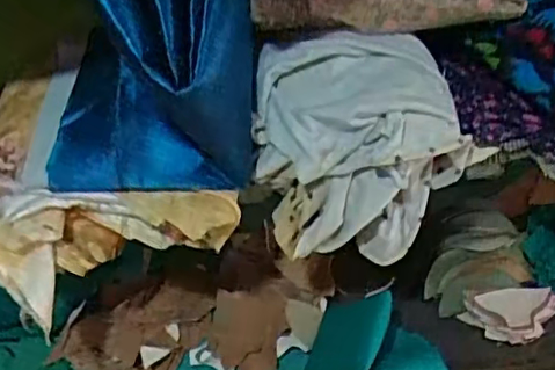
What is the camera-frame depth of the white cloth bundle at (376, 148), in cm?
62.6
